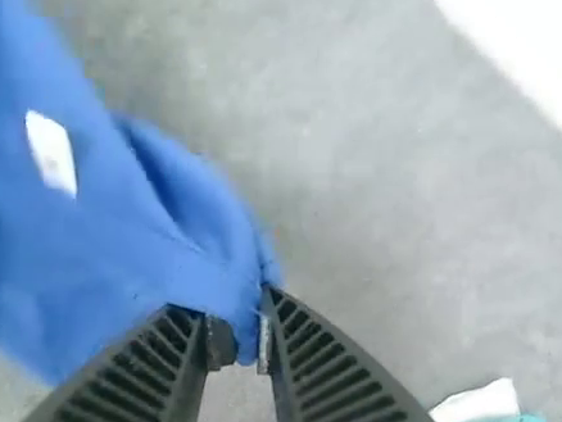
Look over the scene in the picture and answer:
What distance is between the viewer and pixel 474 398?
0.375 metres

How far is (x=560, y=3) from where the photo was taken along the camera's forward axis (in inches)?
16.33

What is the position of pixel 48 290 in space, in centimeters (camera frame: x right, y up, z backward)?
(-10.0, -3.4, -25.1)

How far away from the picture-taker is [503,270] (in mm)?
413

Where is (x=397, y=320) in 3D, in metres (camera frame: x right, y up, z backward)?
(0.074, -0.069, -0.370)

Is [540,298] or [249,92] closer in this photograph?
[249,92]

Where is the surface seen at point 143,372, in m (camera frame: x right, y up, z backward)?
(-0.024, -0.028, -0.102)

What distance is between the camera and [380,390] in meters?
0.097

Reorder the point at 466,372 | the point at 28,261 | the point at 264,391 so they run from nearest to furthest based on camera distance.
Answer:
1. the point at 28,261
2. the point at 264,391
3. the point at 466,372

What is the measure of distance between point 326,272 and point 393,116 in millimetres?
120

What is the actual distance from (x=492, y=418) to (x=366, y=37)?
26.2cm

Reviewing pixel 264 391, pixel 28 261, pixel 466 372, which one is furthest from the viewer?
pixel 466 372

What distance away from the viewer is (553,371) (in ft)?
1.363

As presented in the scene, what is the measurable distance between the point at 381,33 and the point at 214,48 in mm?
124

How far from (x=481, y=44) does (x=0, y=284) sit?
0.368 m

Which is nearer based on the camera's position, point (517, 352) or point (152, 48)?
point (152, 48)

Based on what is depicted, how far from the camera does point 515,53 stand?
0.450 metres

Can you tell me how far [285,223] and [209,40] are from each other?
0.393 feet

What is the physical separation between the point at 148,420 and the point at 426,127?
0.347m

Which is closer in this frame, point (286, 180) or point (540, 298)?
point (286, 180)

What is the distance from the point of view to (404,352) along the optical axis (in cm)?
36.8

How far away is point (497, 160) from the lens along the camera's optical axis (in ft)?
1.399

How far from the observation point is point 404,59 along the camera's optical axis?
1.331 ft
